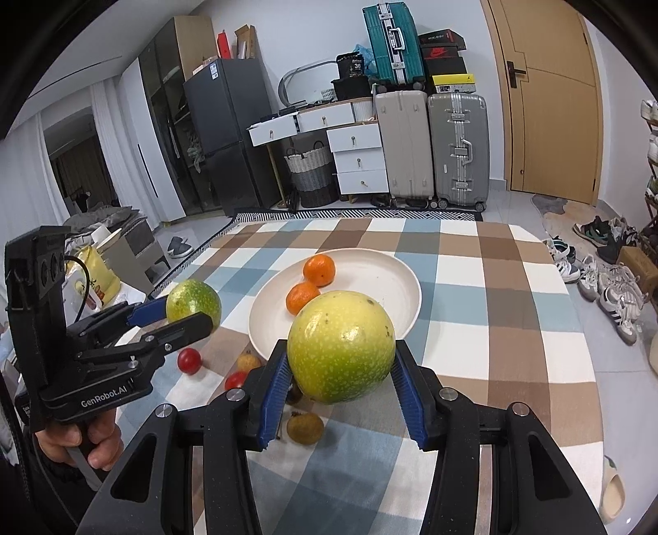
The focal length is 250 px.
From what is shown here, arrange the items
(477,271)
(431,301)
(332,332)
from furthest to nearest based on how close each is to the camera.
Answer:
(477,271) → (431,301) → (332,332)

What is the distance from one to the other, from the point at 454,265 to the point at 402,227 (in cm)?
13.6

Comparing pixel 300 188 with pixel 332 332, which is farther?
pixel 300 188

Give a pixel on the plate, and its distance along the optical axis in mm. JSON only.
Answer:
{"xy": [370, 279], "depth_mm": 322}

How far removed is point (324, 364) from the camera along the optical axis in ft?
0.286

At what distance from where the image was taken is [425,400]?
7.2 centimetres

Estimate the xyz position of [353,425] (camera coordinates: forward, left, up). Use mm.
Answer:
(185, -10, -115)

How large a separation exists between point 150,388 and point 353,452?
151mm

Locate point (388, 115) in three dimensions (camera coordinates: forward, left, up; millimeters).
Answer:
(1207, -276, 981)

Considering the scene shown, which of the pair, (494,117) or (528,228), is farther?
(494,117)

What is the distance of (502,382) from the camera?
179 mm

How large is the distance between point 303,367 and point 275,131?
180.8 cm

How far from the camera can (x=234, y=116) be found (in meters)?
1.487

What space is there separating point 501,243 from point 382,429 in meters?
0.321

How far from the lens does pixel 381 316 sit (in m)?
0.101

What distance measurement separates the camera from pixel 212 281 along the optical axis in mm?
414

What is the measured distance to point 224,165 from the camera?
5.956 ft

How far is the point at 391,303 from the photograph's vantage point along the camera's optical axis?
0.920ft

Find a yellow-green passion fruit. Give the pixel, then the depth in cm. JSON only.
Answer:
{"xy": [341, 348], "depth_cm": 8.8}
